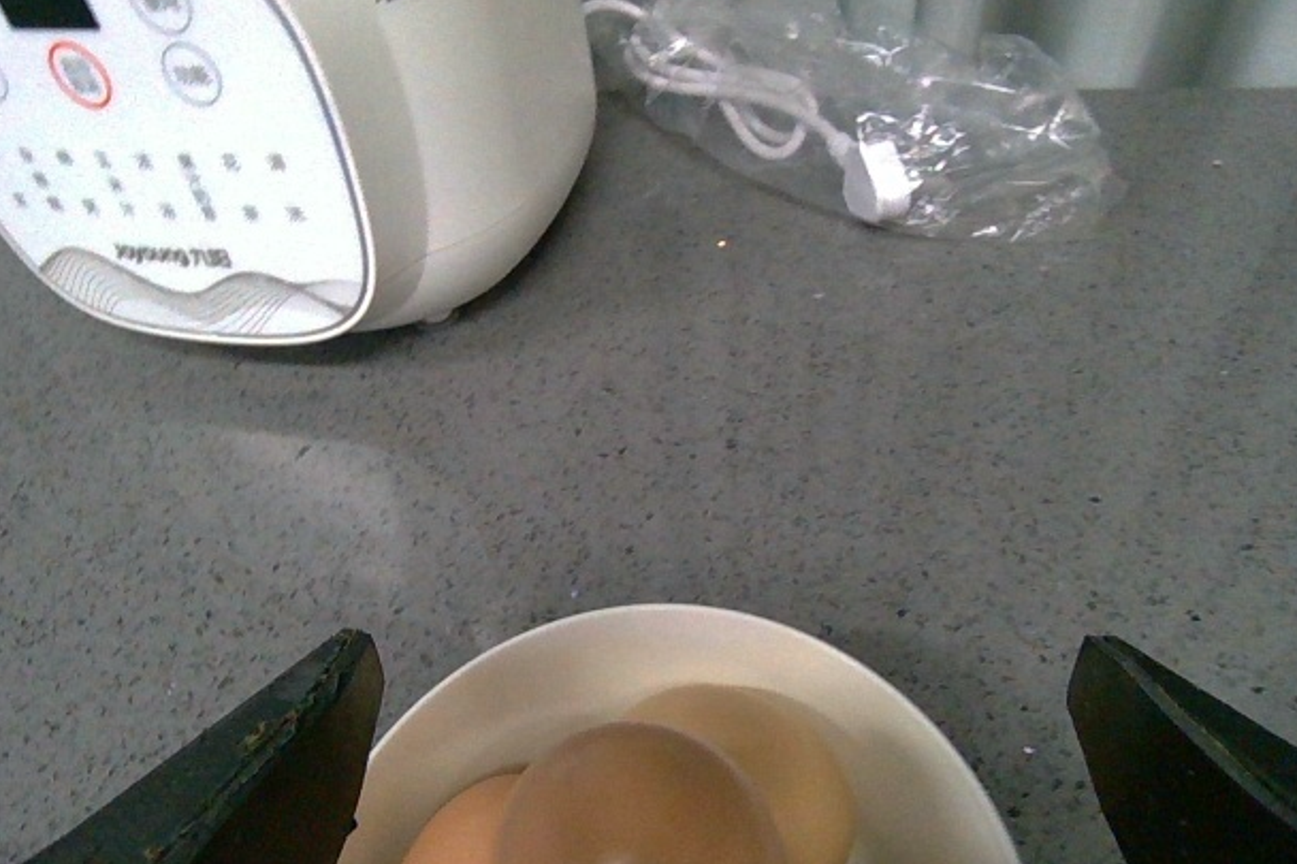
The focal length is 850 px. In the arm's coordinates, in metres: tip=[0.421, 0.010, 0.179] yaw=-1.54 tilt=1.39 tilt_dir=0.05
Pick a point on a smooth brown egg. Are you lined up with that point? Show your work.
Smooth brown egg: at (638, 852)
Spot straight below the gripper: (714, 744)
Error right in the image: about -0.009 m
Error up in the image: about -0.015 m
Image right, in the arm's axes = (cos(yaw), sin(yaw)) = (cos(-1.54), sin(-1.54)) = (0.031, -1.000)
Image up, in the arm's axes = (-sin(yaw), cos(yaw)) = (1.000, 0.031)
Move = error right * image right + error up * image up = -0.009 * (0.031, -1.000) + (-0.015) * (1.000, 0.031) = (-0.015, 0.009) m
New position = tip + move = (0.421, 0.010) + (-0.015, 0.009) = (0.406, 0.019) m
Length of the move = sqrt((-0.015)^2 + 0.009^2) = 0.017 m
Lined up (within 0.02 m)? 0.017 < 0.02, so yes
